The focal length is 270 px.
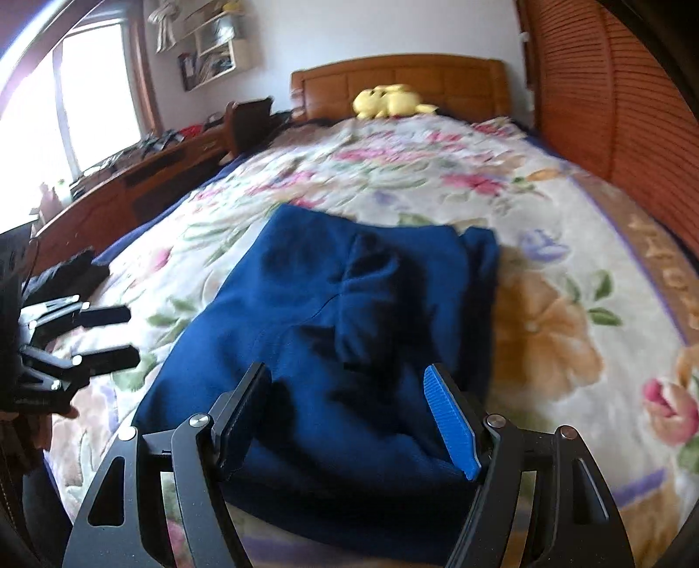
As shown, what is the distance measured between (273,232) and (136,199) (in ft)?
4.394

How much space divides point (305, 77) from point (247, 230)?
1641mm

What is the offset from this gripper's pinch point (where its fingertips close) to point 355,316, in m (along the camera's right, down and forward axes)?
(0.003, -0.025, 0.032)

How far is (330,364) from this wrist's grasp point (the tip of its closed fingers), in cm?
1.2

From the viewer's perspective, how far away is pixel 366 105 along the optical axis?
1.188m

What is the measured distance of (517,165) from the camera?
49.5cm

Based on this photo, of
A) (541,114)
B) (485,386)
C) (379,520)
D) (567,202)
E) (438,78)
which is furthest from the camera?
(438,78)

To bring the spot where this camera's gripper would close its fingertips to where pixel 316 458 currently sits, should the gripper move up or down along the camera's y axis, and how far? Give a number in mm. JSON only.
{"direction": "down", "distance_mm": 33}

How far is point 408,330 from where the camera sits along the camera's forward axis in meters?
0.170

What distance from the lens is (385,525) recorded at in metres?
0.098

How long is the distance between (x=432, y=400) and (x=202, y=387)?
0.389 feet

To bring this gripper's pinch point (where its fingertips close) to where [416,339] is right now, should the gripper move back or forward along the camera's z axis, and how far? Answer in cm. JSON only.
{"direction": "forward", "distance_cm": 3.7}

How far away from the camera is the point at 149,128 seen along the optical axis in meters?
1.224

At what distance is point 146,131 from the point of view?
1.233 metres

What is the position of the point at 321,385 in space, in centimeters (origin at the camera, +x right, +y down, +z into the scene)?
(-1.3, 4.2, 12.4)

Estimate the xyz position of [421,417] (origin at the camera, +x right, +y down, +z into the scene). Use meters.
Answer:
(0.036, 0.060, 0.121)

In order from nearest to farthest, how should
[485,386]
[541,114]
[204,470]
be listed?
[204,470], [485,386], [541,114]

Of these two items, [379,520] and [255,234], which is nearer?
[379,520]

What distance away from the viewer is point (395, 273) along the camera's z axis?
0.208 meters

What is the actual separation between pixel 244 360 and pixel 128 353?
0.085 meters

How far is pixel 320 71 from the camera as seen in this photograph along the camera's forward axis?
1308 millimetres

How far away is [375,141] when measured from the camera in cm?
99.5

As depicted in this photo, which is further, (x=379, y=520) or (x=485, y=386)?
(x=485, y=386)

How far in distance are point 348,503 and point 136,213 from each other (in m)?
1.530

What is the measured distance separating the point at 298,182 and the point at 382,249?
49.8 cm

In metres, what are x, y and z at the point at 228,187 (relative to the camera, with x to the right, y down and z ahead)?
(-0.396, -0.364, 0.774)

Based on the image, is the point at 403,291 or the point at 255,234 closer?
the point at 403,291
